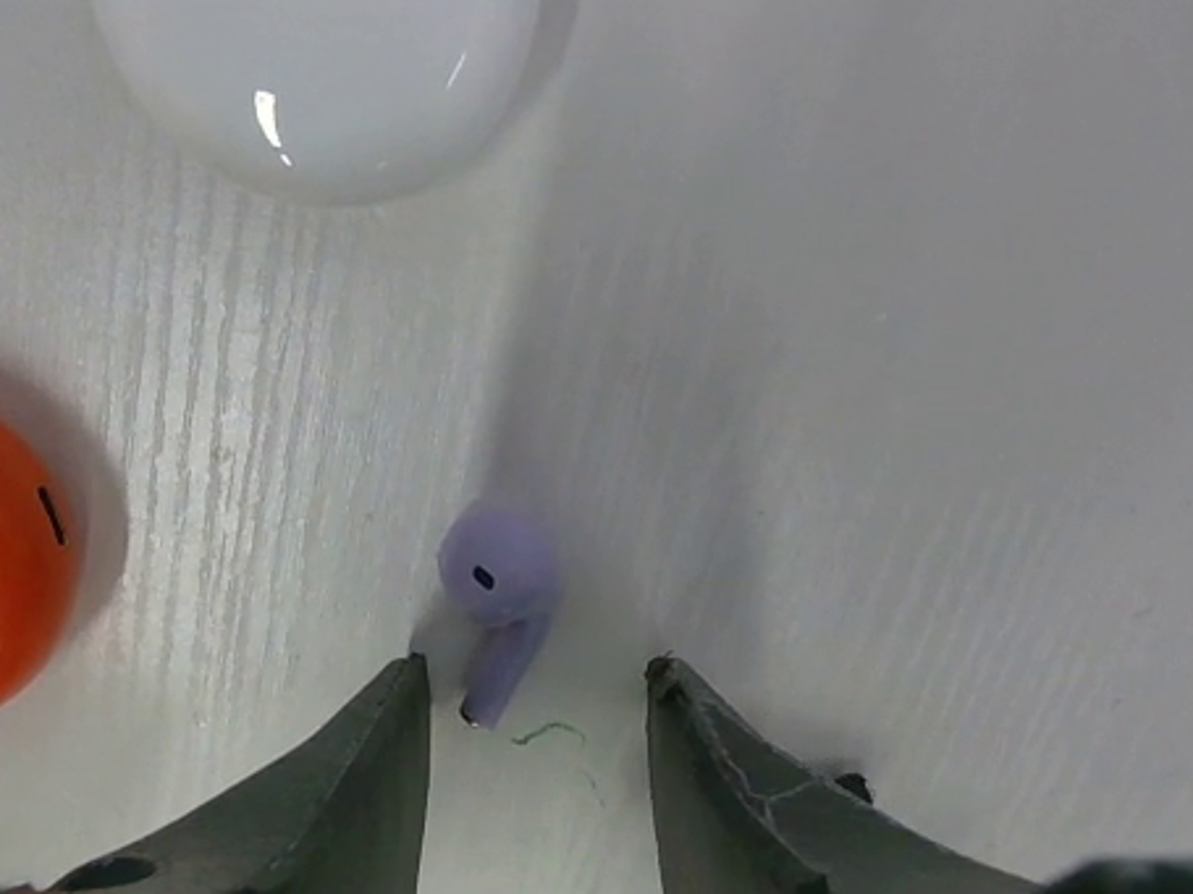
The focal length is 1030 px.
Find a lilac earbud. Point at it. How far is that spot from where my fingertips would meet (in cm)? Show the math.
Where the fingertips would meet: pixel (537, 677), depth ~ 14.9 cm
Lilac earbud: pixel (502, 572), depth ~ 14.5 cm
Ahead = object depth - fingertip depth = 14.5 - 14.9 = -0.4 cm
Right of the fingertips ~ -0.5 cm
Down from the fingertips ~ -1.5 cm
Total distance = sqrt(ahead**2 + right**2 + down**2) = sqrt((-0.4)**2 + (-0.5)**2 + (-1.5)**2) = 1.6 cm
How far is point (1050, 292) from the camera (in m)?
0.134
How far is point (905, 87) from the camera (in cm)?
12.6
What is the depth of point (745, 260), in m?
0.133
